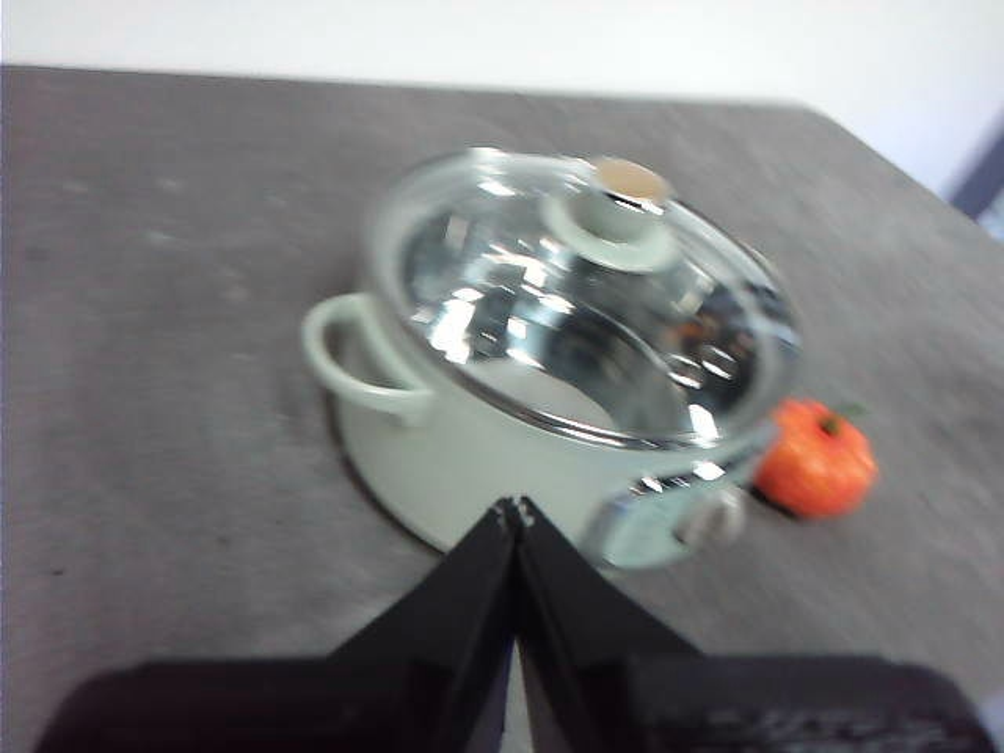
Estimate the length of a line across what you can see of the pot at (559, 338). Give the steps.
Real span: about 24.8 cm
Edge pixels: (302, 329), (791, 382)
Span in pixels = sqrt((791 - 302)^2 + (382 - 329)^2) = 492 px
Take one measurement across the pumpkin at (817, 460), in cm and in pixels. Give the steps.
Real span: about 7.5 cm
Edge pixels: (791, 510), (842, 414)
Span in pixels = sqrt((842 - 791)^2 + (510 - 414)^2) = 109 px
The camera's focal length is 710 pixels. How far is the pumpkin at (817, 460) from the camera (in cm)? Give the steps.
Depth = focal length * real span / span in pixels = 710 * 7.5 / 109 = 48.9 cm
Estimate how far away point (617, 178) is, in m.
0.344
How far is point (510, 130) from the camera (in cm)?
80.3
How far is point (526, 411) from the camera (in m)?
0.298
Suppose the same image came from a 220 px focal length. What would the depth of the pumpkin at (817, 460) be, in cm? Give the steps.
Depth = focal length * real span / span in pixels = 220 * 7.5 / 109 = 15.1 cm
